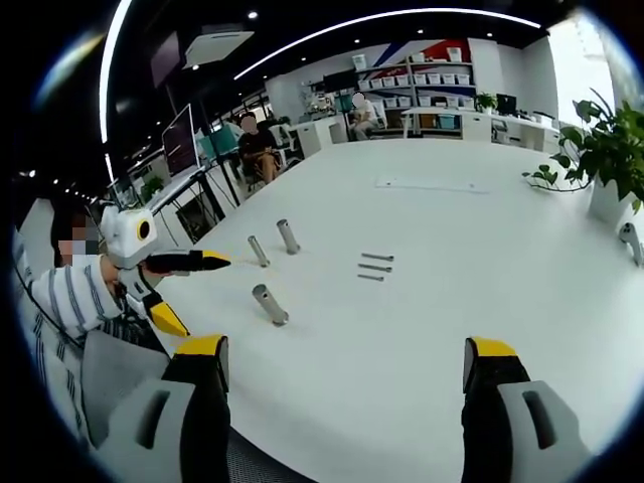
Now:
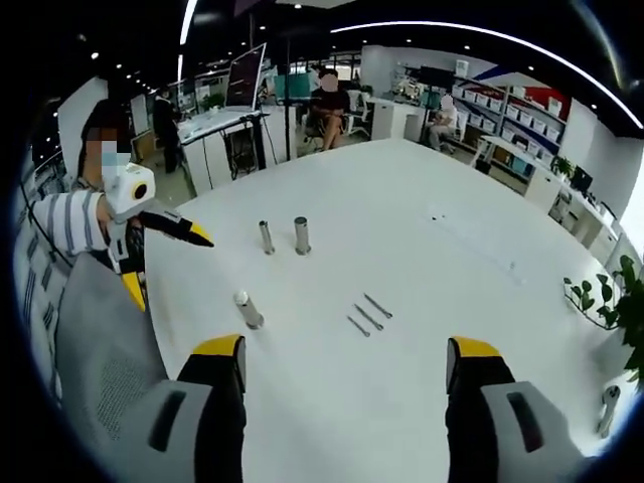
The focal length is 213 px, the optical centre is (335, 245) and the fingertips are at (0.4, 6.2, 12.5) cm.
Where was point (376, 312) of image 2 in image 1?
[378, 261]
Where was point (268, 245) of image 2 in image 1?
[262, 258]
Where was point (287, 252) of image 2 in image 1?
[281, 257]
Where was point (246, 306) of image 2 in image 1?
[267, 297]
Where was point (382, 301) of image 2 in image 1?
[380, 252]
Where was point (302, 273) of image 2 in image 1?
[302, 265]
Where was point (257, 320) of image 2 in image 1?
[281, 316]
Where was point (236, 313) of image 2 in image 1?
[261, 313]
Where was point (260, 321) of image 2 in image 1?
[285, 317]
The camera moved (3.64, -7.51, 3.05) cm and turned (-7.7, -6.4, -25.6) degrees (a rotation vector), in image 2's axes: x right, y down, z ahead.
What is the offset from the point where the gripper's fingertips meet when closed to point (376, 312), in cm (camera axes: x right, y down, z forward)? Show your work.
In image 1: (378, 261)
Lens distortion: small
Corrected for the turn = (378, 261) rotated by (7.7, 6.4, 25.6) degrees = (397, 256)
Parallax in y = 256 - 312 = -56 px
Pixels from centre = 256 - 245 = 11 px
Depth = (focal length * move down - pixels from centre * move ahead) / parallax = (213 * (-7.51) - 11 * 3.05) / (-56) = (-1599.63 - 33.55) / (-56) = -1633.18 / (-56) = 29.2 cm
Right of the camera ≈ 5.8 cm
Down from the camera ≈ 9.5 cm
From the fingertips = (right, down, depth) - fingertips = (5.8, 9.5, 29.2) - (0.4, 6.2, 12.5) = (5.4, 3.3, 16.7) cm
Between the fingers? no
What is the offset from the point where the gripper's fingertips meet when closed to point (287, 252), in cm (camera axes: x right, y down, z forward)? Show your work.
In image 1: (281, 257)
Lens distortion: small
Corrected for the turn = (281, 257) rotated by (7.7, 6.4, 25.6) degrees = (311, 210)
Parallax in y = 210 - 252 = -42 px
Pixels from centre = 210 - 245 = -35 px
Depth = (focal length * move down - pixels from centre * move ahead) / parallax = (213 * (-7.51) - (-35) * 3.05) / (-42) = (-1599.63 - (-106.75)) / (-42) = -1492.88 / (-42) = 35.5 cm
Right of the camera ≈ -8.2 cm
Down from the camera ≈ 1.1 cm
From the fingertips = (right, down, depth) - fingertips = (-8.2, 1.1, 35.5) - (0.4, 6.2, 12.5) = (-8.6, -5.1, 23.0) cm
Between the fingers? no
